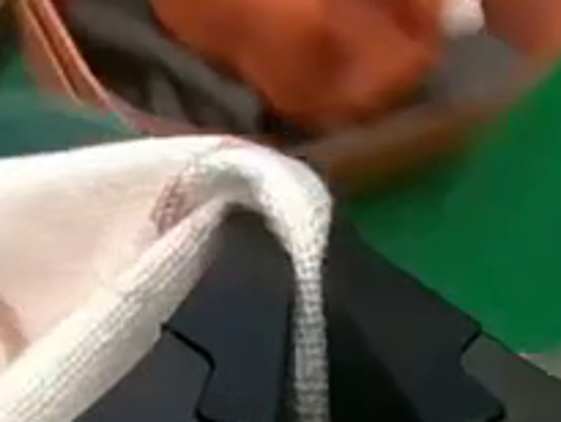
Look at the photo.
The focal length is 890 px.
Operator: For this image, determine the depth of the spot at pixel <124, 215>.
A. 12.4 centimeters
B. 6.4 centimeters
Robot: A. 12.4 centimeters
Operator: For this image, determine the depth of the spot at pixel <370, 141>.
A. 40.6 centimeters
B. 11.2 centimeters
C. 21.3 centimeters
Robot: A. 40.6 centimeters
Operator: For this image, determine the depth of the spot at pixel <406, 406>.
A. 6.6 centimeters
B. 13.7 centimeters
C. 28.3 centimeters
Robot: A. 6.6 centimeters
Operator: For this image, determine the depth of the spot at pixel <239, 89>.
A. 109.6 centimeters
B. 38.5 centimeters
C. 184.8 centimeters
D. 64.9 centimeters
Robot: B. 38.5 centimeters
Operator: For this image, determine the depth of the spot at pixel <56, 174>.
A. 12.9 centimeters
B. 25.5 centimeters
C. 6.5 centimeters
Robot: A. 12.9 centimeters
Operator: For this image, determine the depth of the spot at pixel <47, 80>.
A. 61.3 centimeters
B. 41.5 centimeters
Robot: B. 41.5 centimeters
